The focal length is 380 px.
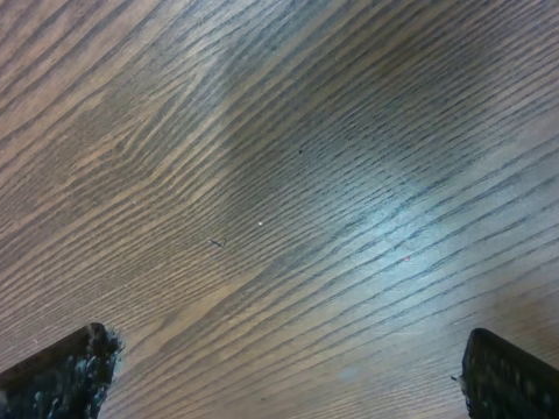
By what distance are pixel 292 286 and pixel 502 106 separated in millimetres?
131

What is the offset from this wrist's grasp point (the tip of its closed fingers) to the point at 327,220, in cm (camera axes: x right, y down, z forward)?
(2.0, -2.9, 8.7)

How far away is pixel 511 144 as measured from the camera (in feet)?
0.492

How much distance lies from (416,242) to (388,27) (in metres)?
0.098

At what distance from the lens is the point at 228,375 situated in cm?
25.6

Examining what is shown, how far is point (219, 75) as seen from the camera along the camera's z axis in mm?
154

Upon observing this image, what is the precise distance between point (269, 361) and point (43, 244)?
0.150 metres

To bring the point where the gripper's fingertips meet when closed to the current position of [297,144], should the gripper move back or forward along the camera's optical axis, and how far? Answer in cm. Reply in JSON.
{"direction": "forward", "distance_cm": 6.9}

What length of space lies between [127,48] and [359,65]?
3.66 inches

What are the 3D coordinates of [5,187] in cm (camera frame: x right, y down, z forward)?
(-14.3, -1.1, 20.1)

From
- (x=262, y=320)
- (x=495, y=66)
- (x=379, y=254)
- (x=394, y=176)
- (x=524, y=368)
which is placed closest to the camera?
(x=524, y=368)

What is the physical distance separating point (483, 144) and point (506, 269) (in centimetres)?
6.9

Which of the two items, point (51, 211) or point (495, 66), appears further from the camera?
point (51, 211)

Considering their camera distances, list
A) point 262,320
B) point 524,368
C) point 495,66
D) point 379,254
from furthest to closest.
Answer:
1. point 262,320
2. point 379,254
3. point 495,66
4. point 524,368

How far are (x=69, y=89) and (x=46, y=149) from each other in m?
0.036

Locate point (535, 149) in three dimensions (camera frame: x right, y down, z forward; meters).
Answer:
(0.105, -0.025, 0.149)

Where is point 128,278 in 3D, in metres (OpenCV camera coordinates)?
(-0.087, 0.040, 0.222)

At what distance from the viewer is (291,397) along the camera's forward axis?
0.259 m

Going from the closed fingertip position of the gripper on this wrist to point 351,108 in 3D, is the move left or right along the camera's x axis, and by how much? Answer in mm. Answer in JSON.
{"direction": "right", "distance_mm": 26}

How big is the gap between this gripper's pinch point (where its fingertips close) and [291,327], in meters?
0.133

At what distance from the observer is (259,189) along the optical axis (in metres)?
0.178

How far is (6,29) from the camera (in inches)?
6.21

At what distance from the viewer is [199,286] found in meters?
0.217

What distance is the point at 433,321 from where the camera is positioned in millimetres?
205

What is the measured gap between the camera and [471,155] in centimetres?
15.4

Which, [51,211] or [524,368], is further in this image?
[51,211]

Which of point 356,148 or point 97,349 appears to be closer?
point 97,349
